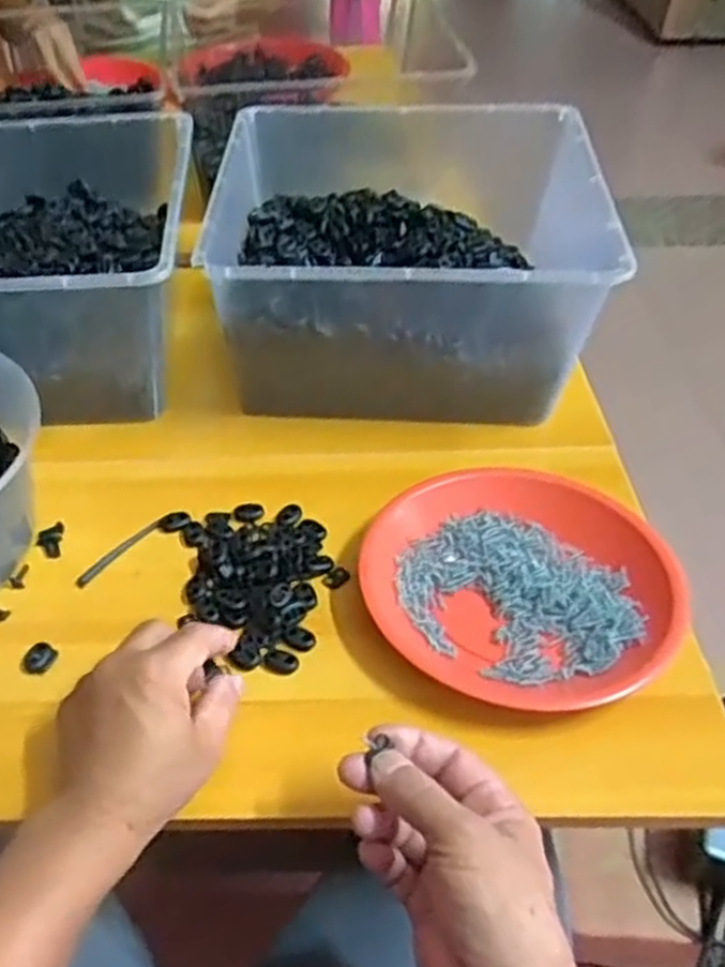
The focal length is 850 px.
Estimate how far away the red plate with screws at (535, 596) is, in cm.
54.5
